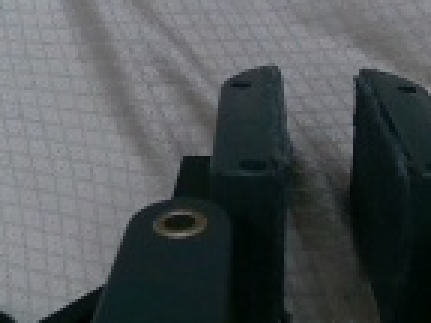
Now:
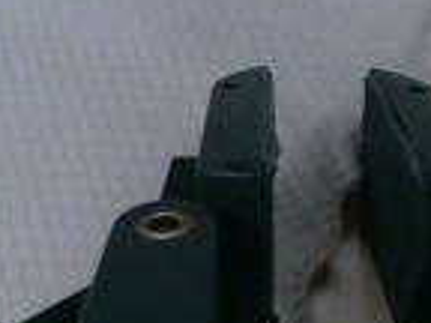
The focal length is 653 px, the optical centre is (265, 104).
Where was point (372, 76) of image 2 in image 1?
on the gripper
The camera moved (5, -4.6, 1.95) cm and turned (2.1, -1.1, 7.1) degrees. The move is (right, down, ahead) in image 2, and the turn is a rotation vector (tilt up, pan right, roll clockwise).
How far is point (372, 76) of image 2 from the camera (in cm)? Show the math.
In image 1: it moves with the camera, so can't triangulate
Depth by eye ≈ 9.6 cm
